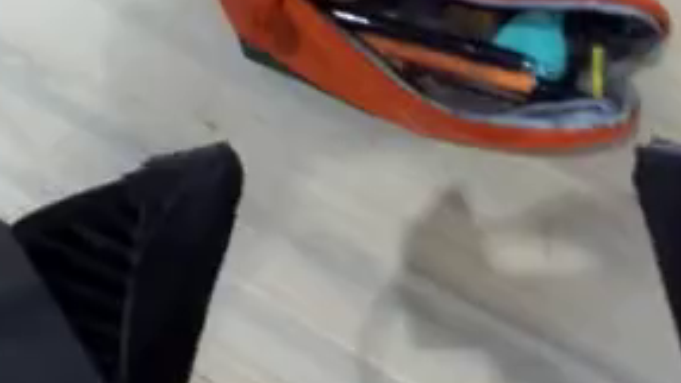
The camera sees the surface at <436, 360> at a depth of 485mm.
The surface at <679, 53> appears at a camera distance of 457mm.
The image puts the surface at <646, 32> at a depth of 411mm.
A string stretched from the surface at <679, 53> to the surface at <646, 32> would measure 58mm.
Along the camera's viewing axis, the surface at <425, 191> is 484mm out.
The distance separating the surface at <115, 93> and the surface at <217, 317> is roughly 140mm.
